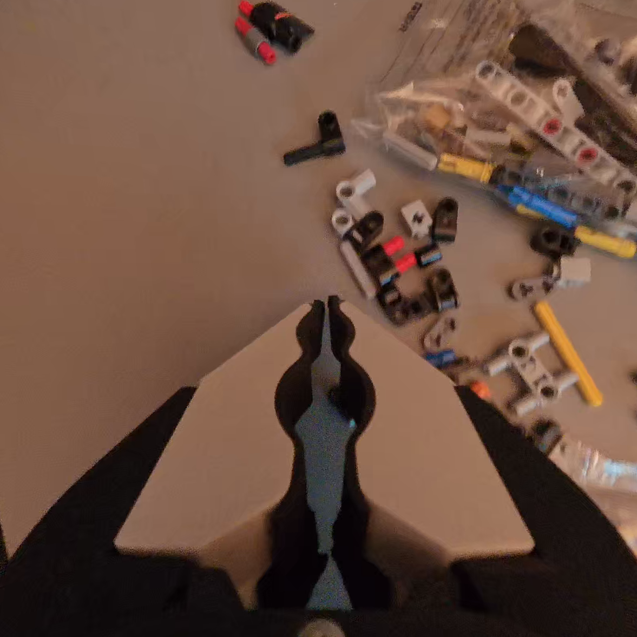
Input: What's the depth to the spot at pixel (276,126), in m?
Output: 0.183 m
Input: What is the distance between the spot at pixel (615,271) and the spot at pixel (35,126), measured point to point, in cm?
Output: 23.8 cm
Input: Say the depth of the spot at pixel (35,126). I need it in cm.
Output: 19.3 cm
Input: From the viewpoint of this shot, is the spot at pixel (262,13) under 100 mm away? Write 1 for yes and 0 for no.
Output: 0
